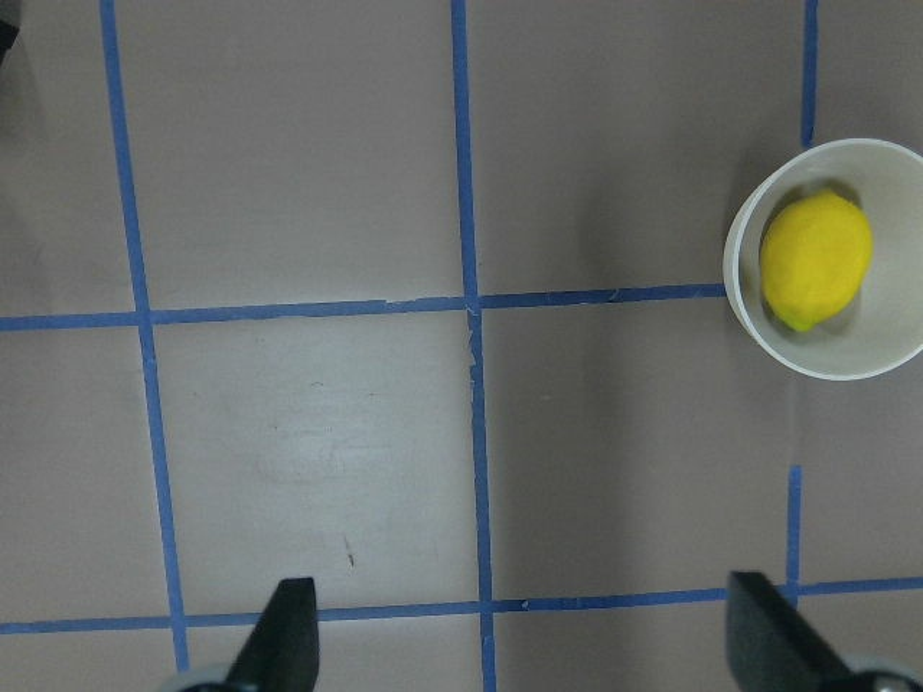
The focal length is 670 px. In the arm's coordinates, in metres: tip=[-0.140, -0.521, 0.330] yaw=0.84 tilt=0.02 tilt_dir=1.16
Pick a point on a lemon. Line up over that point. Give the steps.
Lemon: at (815, 253)
Where the gripper would land: (476, 378)
Error right in the image ≈ 0.216 m
Error up in the image ≈ 0.085 m
Image right, in the arm's axes = (cos(yaw), sin(yaw)) = (cos(0.84), sin(0.84)) = (0.667, 0.745)
Image up, in the arm's axes = (-sin(yaw), cos(yaw)) = (-0.745, 0.667)
Move = error right × image right + error up × image up = 0.216 × (0.667, 0.745) + 0.085 × (-0.745, 0.667) = (0.081, 0.218) m
New position = tip + move = (-0.140, -0.521) + (0.081, 0.218) = (-0.059, -0.303) m
Length of the move = √(0.081² + 0.218²) = 0.233 m
Lined up already (within 0.02 m)? 0.233 ≥ 0.02, so no
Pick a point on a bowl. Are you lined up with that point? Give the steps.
Bowl: at (876, 335)
Where the gripper would land: (476, 378)
Error right in the image ≈ 0.271 m
Error up in the image ≈ 0.029 m
Image right, in the arm's axes = (cos(yaw), sin(yaw)) = (cos(0.84), sin(0.84)) = (0.667, 0.745)
Image up, in the arm's axes = (-sin(yaw), cos(yaw)) = (-0.745, 0.667)
Move = error right × image right + error up × image up = 0.271 × (0.667, 0.745) + 0.029 × (-0.745, 0.667) = (0.159, 0.221) m
New position = tip + move = (-0.140, -0.521) + (0.159, 0.221) = (0.019, -0.300) m
Length of the move = √(0.159² + 0.221²) = 0.272 m
Lined up (within 0.02 m)? 0.272 ≥ 0.02, so no
